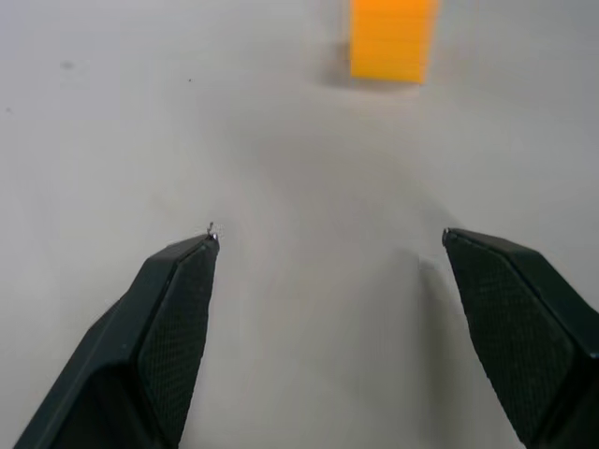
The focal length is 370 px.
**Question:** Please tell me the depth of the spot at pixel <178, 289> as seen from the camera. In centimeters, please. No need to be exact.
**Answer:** Approximately 7 centimeters.

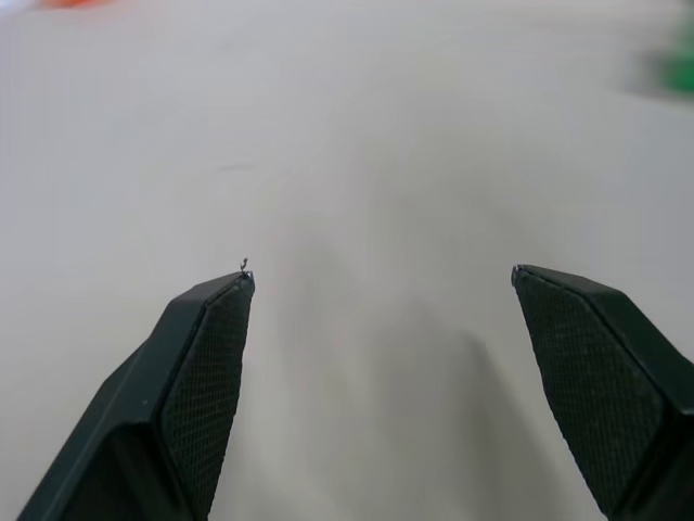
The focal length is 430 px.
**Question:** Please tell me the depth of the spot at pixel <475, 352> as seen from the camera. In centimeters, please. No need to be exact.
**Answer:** Approximately 12 centimeters.

